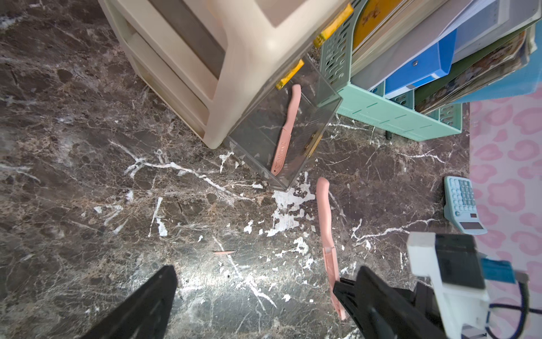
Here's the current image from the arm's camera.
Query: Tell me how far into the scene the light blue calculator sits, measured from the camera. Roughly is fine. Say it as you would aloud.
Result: five hundred sixteen millimetres
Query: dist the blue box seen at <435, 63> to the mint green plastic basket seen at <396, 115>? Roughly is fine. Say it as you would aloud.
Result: one hundred fifteen millimetres
